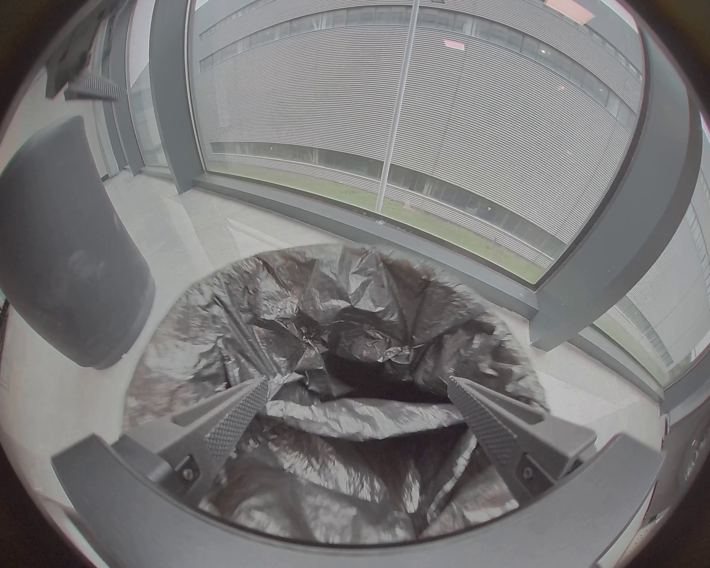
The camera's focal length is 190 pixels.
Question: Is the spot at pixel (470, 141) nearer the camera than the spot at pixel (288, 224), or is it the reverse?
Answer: the spot at pixel (470, 141)

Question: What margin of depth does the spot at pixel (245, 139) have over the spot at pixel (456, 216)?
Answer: 10.5 centimeters

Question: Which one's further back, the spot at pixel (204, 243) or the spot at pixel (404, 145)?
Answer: the spot at pixel (204, 243)

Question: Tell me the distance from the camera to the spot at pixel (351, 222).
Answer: 49.6 centimeters

